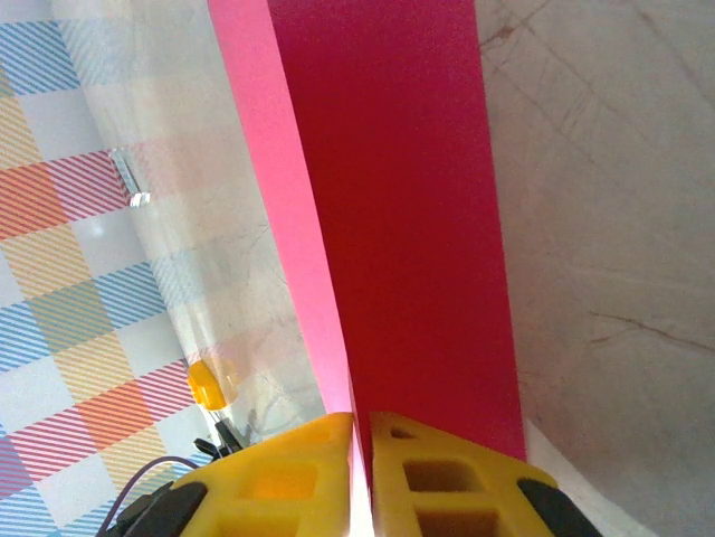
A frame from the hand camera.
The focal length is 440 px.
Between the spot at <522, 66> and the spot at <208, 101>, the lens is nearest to the spot at <522, 66>.
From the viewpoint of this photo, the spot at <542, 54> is 61 millimeters away.
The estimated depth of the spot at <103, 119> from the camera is 481 millimeters.
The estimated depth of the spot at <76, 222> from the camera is 629 millimeters.
